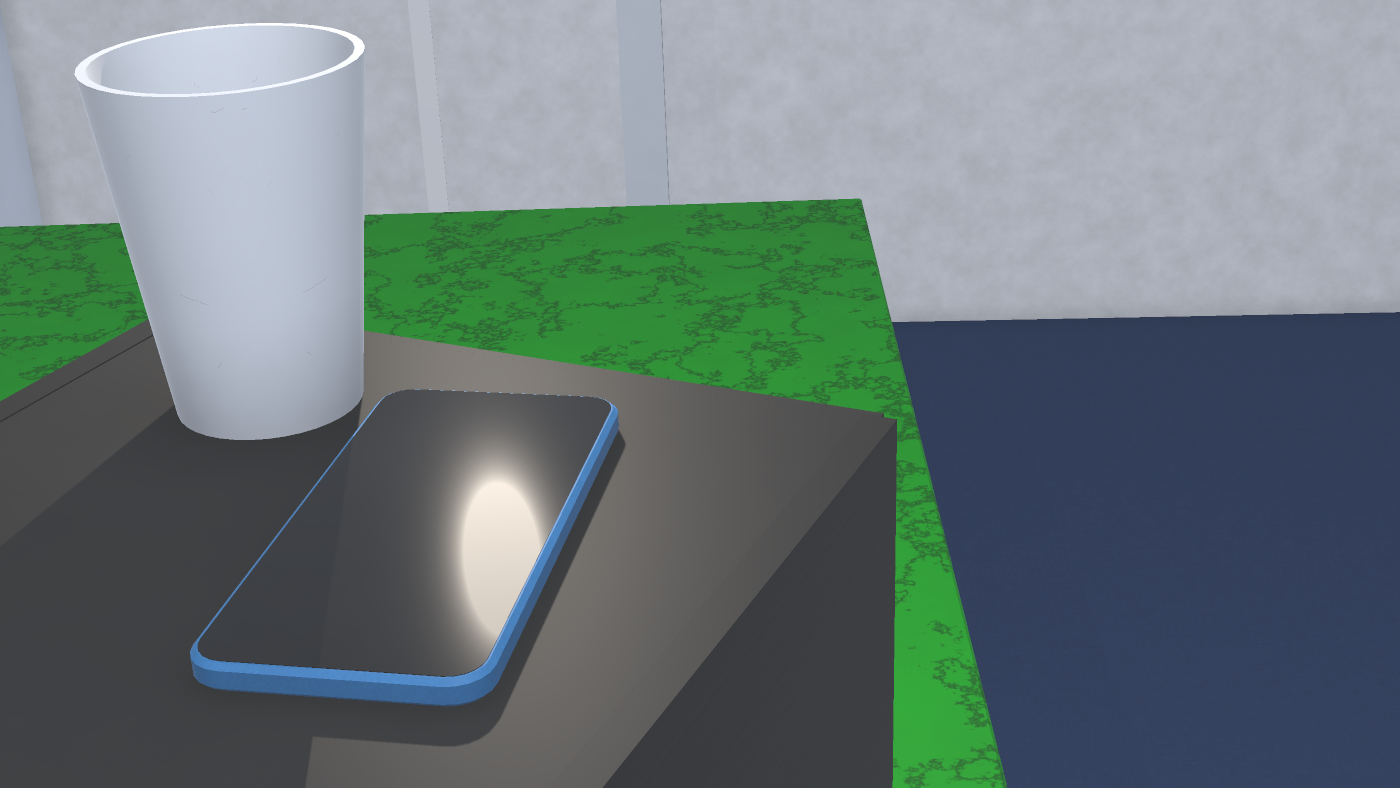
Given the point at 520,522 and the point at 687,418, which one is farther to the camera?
the point at 687,418

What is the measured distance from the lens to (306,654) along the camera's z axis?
446mm

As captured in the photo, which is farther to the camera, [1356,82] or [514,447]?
[1356,82]

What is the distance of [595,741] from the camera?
1.389ft

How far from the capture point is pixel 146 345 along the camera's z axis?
0.644 m

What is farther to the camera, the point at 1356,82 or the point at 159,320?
the point at 1356,82

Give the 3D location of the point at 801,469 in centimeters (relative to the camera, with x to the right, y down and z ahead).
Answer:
(3.0, 2.2, 54.3)

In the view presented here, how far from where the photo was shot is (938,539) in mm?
1159

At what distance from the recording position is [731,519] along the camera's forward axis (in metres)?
0.517

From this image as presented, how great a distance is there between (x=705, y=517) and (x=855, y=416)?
77 mm

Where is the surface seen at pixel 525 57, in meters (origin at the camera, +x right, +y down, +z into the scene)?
(-0.345, -0.664, 3.670)

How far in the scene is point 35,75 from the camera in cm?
371.5

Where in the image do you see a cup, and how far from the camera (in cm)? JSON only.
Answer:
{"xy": [242, 215], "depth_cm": 53.4}

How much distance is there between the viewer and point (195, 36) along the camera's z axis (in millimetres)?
585

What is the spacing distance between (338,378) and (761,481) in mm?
140

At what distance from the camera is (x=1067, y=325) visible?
3.838 m

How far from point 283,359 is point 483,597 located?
133 millimetres

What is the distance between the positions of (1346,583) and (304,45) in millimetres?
2592
